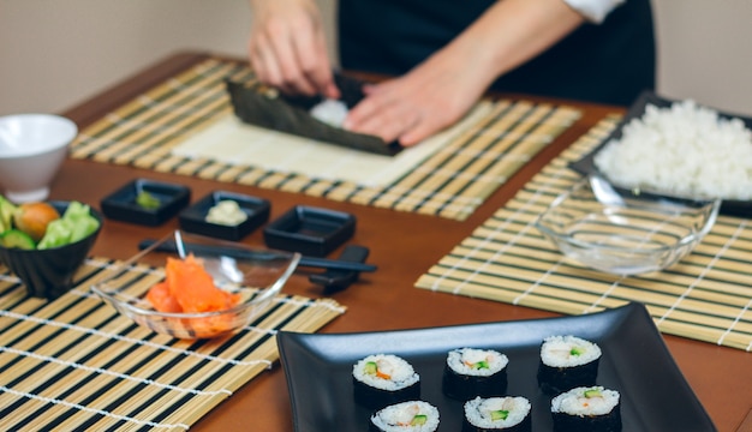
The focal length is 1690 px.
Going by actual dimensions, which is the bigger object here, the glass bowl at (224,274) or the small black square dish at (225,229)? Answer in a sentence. Regardless of how they appear in the image, the bigger of the glass bowl at (224,274) and the small black square dish at (225,229) is the glass bowl.
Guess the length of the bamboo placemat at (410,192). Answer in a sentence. The estimate for the length of the bamboo placemat at (410,192) is 0.49 m.
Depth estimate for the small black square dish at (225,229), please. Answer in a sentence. The small black square dish at (225,229) is at a depth of 1.50 m.
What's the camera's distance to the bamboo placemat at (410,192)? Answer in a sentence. The bamboo placemat at (410,192) is at a depth of 1.60 m.
